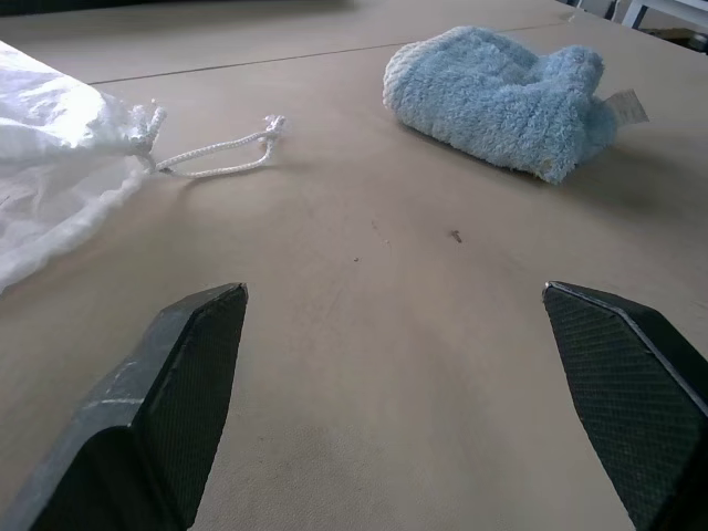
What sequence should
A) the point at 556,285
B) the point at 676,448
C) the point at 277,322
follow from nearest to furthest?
the point at 676,448
the point at 556,285
the point at 277,322

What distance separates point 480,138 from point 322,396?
0.167 metres

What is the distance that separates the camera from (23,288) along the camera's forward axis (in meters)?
0.150

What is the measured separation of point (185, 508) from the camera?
6.7 centimetres

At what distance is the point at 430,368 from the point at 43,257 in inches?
5.60

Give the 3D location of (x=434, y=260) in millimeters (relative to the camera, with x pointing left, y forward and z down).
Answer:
(-34, 186, -3)

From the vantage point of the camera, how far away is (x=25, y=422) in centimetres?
12.0

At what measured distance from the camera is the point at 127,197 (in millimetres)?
183

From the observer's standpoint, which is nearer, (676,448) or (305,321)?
(676,448)

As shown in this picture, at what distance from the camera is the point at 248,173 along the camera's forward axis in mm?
215

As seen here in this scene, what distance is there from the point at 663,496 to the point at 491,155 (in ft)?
0.651

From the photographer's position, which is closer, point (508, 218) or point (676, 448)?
point (676, 448)

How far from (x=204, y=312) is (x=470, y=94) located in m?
0.206

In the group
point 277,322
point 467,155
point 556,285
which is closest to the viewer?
point 556,285

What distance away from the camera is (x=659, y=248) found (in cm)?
20.4

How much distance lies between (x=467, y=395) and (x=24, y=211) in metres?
0.167

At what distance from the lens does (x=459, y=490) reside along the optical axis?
0.390ft

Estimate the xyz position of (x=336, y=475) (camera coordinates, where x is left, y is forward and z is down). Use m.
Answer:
(0.005, 0.119, 0.057)

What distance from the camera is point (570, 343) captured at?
91 millimetres

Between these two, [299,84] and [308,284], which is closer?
[308,284]

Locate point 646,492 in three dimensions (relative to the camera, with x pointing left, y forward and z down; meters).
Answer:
(-0.045, 0.066, 0.035)

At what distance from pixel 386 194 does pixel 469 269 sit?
0.192ft

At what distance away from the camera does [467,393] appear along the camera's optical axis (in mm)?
141
